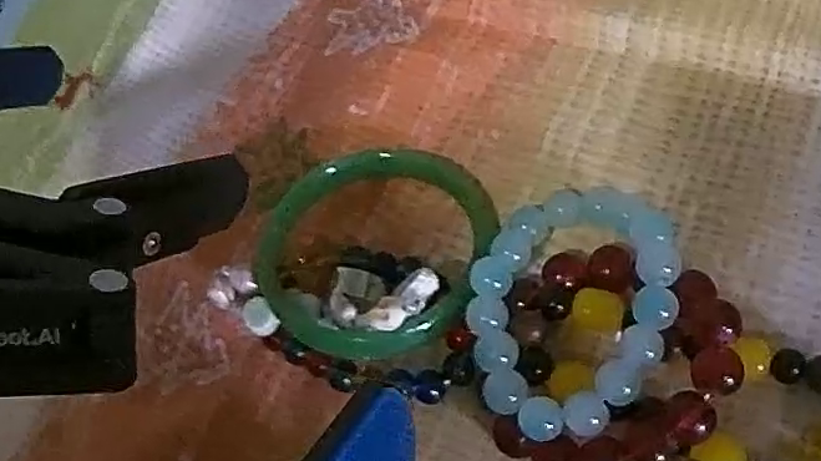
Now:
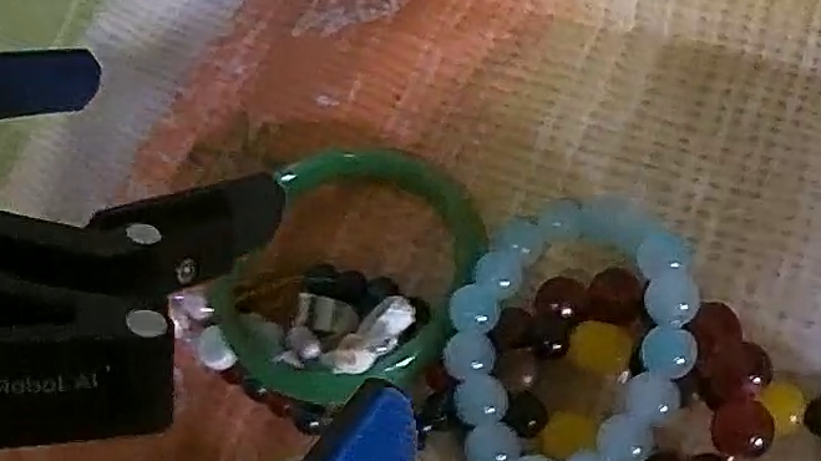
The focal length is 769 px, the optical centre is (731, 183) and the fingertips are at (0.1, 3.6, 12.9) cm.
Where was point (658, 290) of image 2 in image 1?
[647, 257]
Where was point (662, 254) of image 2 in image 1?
[649, 230]
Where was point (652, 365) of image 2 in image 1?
[641, 319]
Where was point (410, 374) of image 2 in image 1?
[431, 337]
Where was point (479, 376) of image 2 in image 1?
[494, 332]
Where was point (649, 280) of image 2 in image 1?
[639, 251]
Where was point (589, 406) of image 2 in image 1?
[588, 356]
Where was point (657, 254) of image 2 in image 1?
[645, 230]
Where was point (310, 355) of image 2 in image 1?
[348, 318]
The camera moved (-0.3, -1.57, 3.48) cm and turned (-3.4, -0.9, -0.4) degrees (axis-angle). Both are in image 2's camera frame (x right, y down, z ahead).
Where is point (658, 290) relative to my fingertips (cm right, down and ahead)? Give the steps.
Same point in image 1: (647, 257)
Lens distortion: small
Without the rotation = (647, 257) rotated by (3.4, 0.9, 0.4) degrees = (659, 211)
Shift in y = 211 − 290 = -79 px
Pixels from centre = 211 − 183 = 28 px
Depth = (focal length × move down − pixels from centre × move ahead) / shift = (769 × (-1.57) − 28 × 3.48) / (-79) = (-1207.33 − 97.44) / (-79) = -1304.77 / (-79) = 16.5 cm
Right of the camera = (x − centre x) × depth / focal length = (658 − 731) × 16.5 / 769 = -1.6 cm
Down from the camera = (y − centre y) × depth / focal length = (290 − 183) × 16.5 / 769 = 2.3 cm
Offset = (right, down, depth) − fingertips = (-1.6, 2.3, 16.5) − (0.1, 3.6, 12.9) = (-1.7, -1.3, 3.6) cm
Between the fingers? no
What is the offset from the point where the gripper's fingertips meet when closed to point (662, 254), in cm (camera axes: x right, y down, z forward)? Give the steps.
Same point in image 1: (649, 230)
Lens distortion: small
Without the rotation = (649, 230) rotated by (3.4, 0.9, 0.4) degrees = (661, 184)
Shift in y = 184 − 254 = -70 px
Pixels from centre = 184 − 183 = 1 px
Depth = (focal length × move down − pixels from centre × move ahead) / shift = (769 × (-1.57) − 1 × 3.48) / (-70) = (-1207.33 − 3.48) / (-70) = -1210.81 / (-70) = 17.3 cm
Right of the camera = (x − centre x) × depth / focal length = (662 − 731) × 17.3 / 769 = -1.6 cm
Down from the camera = (y − centre y) × depth / focal length = (254 − 183) × 17.3 / 769 = 1.6 cm
Offset = (right, down, depth) − fingertips = (-1.6, 1.6, 17.3) − (0.1, 3.6, 12.9) = (-1.7, -2.0, 4.4) cm
Between the fingers? no
